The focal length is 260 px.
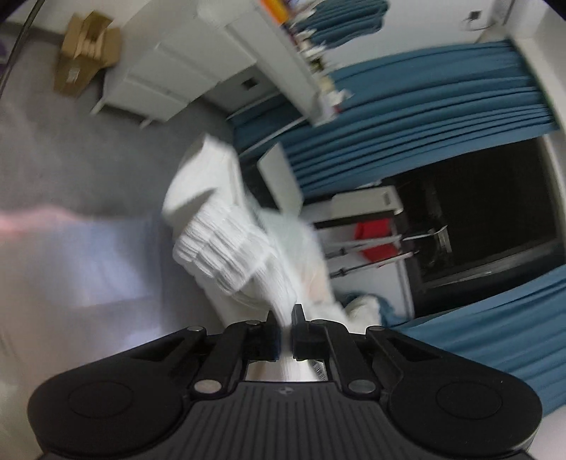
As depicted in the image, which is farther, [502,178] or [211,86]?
[502,178]

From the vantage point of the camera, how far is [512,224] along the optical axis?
150.6 centimetres

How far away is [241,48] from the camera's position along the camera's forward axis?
755 mm

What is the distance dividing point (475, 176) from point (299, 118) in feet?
4.61

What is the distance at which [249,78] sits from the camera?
4.984 ft

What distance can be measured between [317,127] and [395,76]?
0.73 metres

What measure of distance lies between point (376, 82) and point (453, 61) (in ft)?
2.29

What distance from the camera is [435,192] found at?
173.8 centimetres

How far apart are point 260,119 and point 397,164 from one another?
1.06 meters

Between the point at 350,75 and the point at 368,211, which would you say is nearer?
the point at 368,211

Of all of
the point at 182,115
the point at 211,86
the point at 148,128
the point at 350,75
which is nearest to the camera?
the point at 211,86

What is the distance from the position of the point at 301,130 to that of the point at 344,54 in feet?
2.21

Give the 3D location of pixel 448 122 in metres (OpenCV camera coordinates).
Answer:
(1.129, -0.866, 1.457)

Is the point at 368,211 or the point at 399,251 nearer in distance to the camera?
the point at 368,211

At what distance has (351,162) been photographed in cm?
174.5

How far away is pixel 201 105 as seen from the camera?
1608 mm

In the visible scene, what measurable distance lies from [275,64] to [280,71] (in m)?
0.07

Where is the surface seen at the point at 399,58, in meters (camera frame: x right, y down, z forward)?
(0.853, -1.410, 1.498)

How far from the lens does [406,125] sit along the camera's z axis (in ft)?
5.20

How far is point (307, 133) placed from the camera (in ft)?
5.97

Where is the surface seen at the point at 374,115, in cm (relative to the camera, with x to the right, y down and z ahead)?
(63.2, -93.5, 166.2)

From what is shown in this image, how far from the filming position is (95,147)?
83.3cm

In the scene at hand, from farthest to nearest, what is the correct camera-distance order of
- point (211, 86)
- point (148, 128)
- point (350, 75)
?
point (350, 75) → point (148, 128) → point (211, 86)
